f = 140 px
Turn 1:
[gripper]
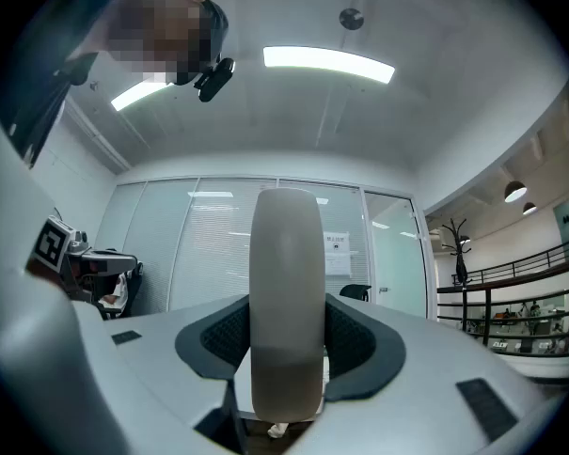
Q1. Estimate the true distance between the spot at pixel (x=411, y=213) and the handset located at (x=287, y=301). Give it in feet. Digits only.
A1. 7.7

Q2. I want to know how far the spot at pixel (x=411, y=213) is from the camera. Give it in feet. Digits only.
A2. 5.2

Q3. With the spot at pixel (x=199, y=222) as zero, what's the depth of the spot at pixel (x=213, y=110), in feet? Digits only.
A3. 0.8

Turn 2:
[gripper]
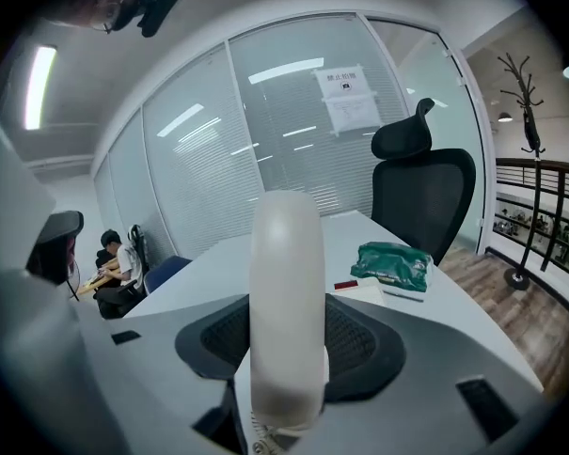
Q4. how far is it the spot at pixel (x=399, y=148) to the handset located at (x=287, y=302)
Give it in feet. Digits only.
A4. 1.9

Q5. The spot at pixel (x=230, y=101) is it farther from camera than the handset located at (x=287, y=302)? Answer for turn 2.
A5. Yes.

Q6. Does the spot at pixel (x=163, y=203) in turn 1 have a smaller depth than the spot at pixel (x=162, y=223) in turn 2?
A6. No.

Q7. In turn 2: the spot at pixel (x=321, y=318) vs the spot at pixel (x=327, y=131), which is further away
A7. spot at pixel (x=327, y=131)

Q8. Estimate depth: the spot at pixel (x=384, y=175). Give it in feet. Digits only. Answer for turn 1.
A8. 5.7

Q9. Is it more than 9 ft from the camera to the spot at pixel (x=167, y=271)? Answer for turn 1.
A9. No.

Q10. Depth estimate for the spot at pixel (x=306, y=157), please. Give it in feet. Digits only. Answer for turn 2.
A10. 2.6

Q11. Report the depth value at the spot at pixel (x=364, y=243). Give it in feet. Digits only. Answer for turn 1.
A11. 4.6

